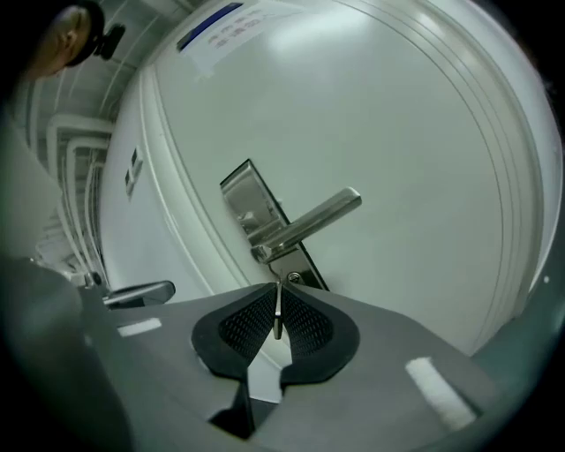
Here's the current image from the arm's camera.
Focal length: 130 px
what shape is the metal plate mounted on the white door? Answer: it's a long rectangle.
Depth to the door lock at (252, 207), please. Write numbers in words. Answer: one hundred ninety-three millimetres
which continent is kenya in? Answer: africa
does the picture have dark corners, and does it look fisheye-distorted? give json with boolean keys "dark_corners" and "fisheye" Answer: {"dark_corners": true, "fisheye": true}
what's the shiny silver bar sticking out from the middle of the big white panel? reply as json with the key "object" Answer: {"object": "door handle"}
